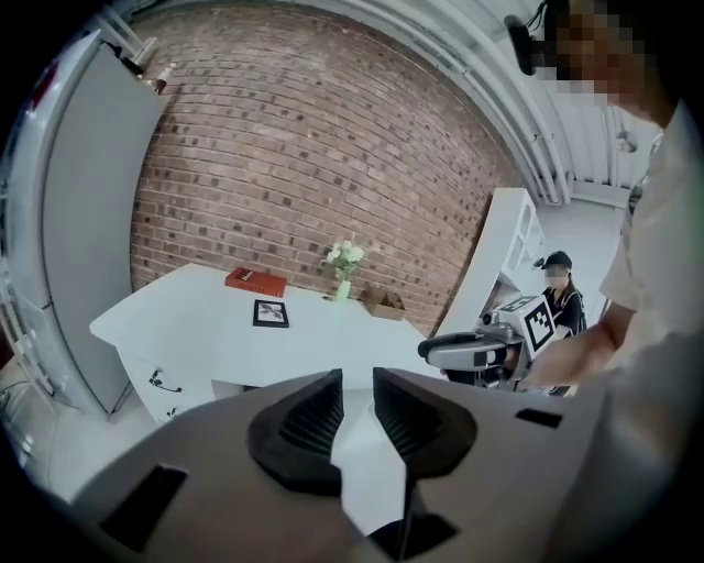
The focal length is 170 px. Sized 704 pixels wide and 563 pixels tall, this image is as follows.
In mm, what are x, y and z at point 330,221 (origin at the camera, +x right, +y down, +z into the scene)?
(-121, -313, 801)

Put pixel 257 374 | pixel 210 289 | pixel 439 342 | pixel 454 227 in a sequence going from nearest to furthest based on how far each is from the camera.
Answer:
pixel 439 342, pixel 257 374, pixel 210 289, pixel 454 227

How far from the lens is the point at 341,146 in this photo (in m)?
0.681

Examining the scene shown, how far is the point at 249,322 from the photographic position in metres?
0.455

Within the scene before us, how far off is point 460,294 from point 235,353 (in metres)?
1.388

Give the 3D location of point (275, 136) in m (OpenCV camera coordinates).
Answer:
(-0.364, -0.679, 0.574)

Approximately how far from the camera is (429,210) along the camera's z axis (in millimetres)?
952

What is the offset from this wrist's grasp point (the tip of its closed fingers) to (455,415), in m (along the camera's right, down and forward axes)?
(0.028, -0.007, -0.066)

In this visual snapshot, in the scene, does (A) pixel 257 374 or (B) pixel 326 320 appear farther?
(B) pixel 326 320

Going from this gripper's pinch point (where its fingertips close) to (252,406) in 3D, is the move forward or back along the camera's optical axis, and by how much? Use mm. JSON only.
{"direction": "back", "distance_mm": 58}

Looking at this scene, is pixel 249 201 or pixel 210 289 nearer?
pixel 210 289

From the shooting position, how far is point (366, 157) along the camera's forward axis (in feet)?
2.417

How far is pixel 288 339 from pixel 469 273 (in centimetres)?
129.1

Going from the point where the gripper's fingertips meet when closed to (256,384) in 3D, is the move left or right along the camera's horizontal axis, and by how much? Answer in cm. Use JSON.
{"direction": "left", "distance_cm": 21.4}

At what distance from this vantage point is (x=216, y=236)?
0.643m

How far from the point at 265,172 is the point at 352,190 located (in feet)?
1.402

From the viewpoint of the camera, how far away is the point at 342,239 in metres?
0.850

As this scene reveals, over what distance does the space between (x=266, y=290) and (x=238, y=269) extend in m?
0.212

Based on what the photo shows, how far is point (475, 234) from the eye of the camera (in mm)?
1155

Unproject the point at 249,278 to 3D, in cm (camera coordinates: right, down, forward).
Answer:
(-45.8, -2.2, 65.1)

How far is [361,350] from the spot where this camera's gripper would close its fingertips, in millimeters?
464

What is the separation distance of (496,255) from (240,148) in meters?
1.627

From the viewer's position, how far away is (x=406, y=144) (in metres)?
0.763

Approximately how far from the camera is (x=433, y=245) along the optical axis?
1052mm

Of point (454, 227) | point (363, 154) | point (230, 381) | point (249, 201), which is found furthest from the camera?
point (454, 227)

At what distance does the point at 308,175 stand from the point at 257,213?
0.981 ft

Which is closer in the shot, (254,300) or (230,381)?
(230,381)
